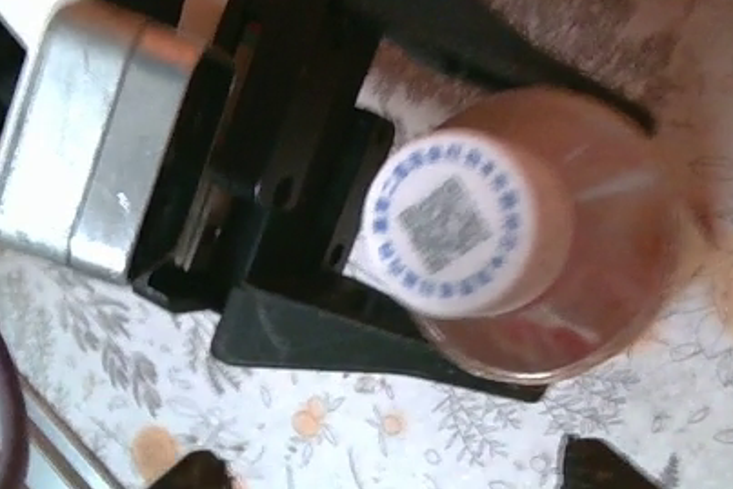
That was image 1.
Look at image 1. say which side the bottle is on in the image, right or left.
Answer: Right
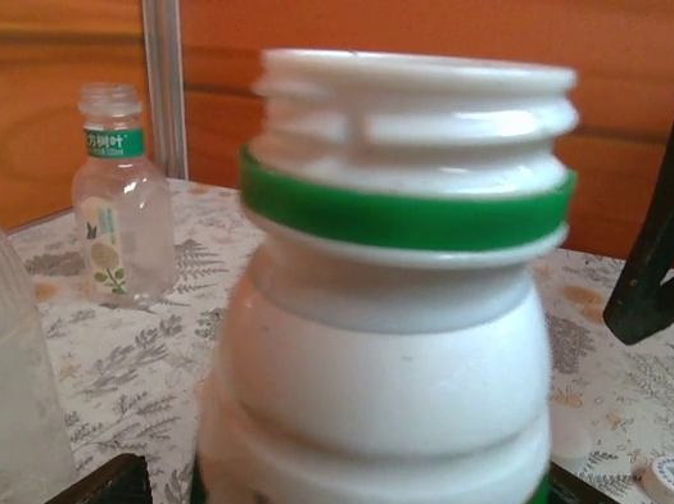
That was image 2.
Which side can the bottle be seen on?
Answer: Left
